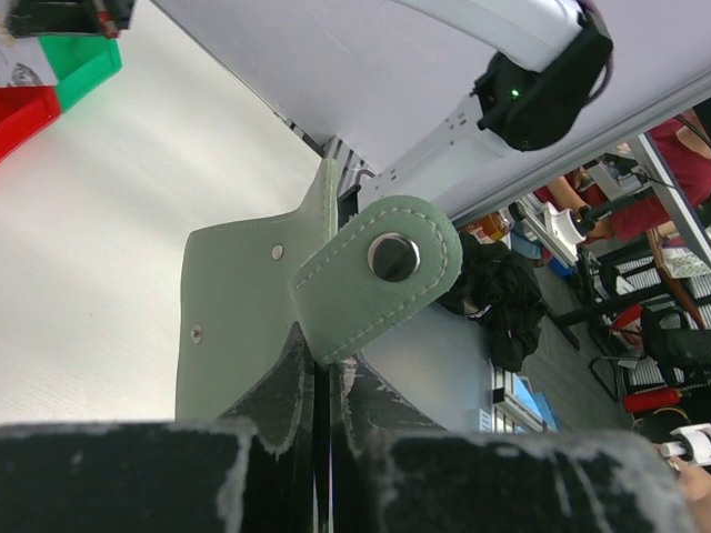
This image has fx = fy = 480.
Point (336, 133) nearer to the lens than point (671, 257)? True or false? true
Say which is more distant from the camera: point (437, 338) or point (286, 380). point (437, 338)
Which sits in front relative to the camera, point (632, 343) or point (228, 379)? point (228, 379)
Less than 8cm from the camera: is that where point (330, 352) is? True or false? false
How far are point (286, 380) and point (671, 257) from each other? about 353.3cm
Point (228, 379) to point (632, 343), how far? about 463.6cm
